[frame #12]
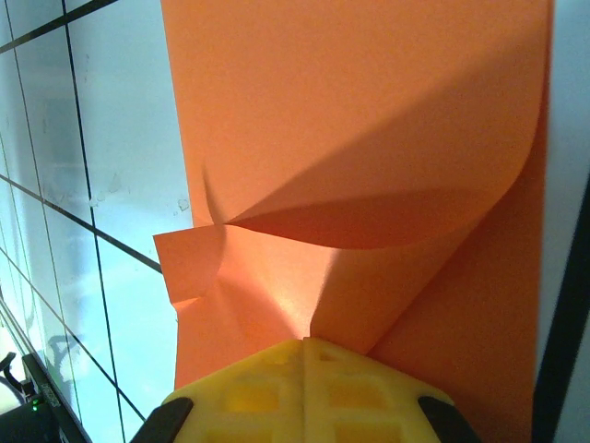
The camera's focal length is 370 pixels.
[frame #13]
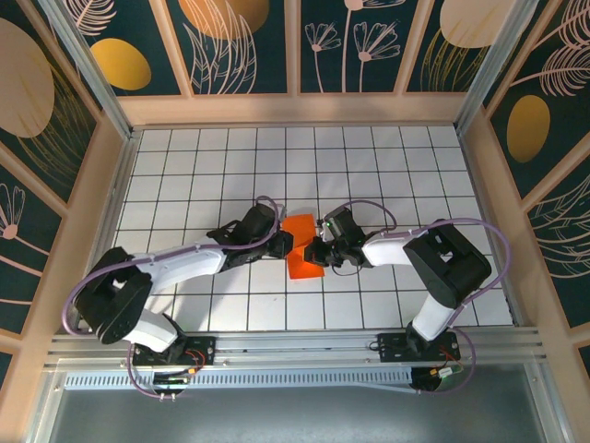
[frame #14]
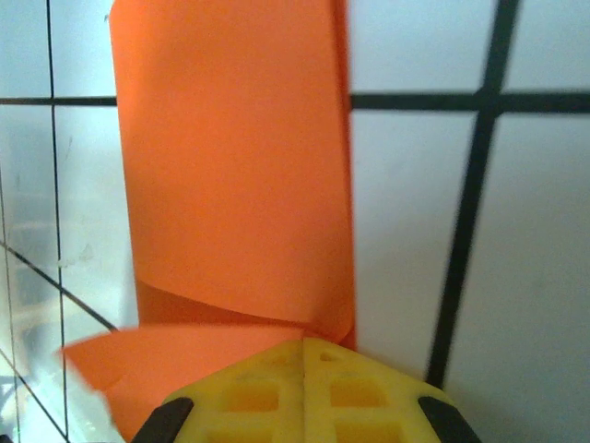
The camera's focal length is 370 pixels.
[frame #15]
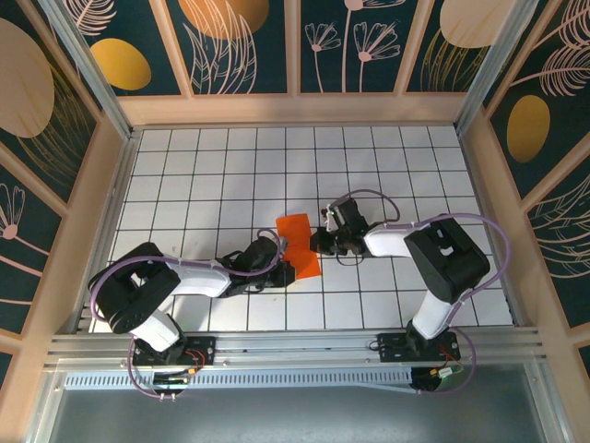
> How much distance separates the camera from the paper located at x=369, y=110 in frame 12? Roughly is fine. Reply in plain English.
The paper located at x=369, y=110 in frame 12 lies at roughly 7 cm from the camera.
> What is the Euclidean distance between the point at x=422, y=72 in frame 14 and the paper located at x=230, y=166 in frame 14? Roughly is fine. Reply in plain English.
The distance of the point at x=422, y=72 in frame 14 from the paper located at x=230, y=166 in frame 14 is about 5 cm.
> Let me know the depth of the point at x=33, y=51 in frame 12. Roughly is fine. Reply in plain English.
The distance between the lens and the point at x=33, y=51 in frame 12 is 20 cm.
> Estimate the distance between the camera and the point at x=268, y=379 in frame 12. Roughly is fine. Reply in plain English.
By my estimate, the point at x=268, y=379 in frame 12 is 7 cm from the camera.
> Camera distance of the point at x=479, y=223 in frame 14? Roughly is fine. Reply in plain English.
The picture puts the point at x=479, y=223 in frame 14 at a depth of 7 cm.
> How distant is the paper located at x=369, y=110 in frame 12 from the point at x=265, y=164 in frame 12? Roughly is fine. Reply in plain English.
The distance of the point at x=265, y=164 in frame 12 from the paper located at x=369, y=110 in frame 12 is about 3 cm.
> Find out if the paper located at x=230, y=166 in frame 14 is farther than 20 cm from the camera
No.
